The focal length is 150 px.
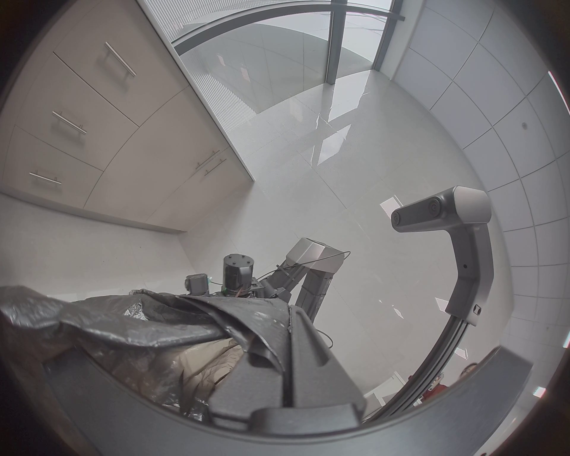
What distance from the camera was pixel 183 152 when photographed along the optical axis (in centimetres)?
54.9

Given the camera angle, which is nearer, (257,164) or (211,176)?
(211,176)

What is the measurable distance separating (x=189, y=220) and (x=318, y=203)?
93.3cm

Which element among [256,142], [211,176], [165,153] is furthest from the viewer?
[256,142]

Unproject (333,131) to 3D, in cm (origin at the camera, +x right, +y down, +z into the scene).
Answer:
(40.1, -80.7, 112.0)

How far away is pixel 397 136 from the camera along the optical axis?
106.5 centimetres

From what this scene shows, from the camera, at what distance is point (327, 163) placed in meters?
1.082

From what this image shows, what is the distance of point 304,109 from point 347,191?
0.863 metres

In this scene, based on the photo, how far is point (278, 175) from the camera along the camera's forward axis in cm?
110.2

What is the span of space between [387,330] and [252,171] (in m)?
1.581

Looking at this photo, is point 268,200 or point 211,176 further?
point 268,200

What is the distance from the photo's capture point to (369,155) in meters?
1.064

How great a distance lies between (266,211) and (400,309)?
122.9 cm

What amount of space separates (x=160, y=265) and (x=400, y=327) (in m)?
1.733

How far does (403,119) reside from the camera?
108.2 cm

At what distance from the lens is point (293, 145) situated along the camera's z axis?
3.698 ft

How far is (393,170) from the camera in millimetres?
1029

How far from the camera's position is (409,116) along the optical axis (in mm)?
1081

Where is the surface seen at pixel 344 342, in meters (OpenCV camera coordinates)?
(0.423, 0.812, 0.894)

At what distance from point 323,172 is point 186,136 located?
0.892 meters

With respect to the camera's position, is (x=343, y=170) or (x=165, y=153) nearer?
(x=165, y=153)

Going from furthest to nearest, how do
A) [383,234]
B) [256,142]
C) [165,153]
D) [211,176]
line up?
1. [256,142]
2. [383,234]
3. [211,176]
4. [165,153]

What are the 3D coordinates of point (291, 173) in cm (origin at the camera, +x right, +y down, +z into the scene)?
(4.7, -40.3, 109.5)
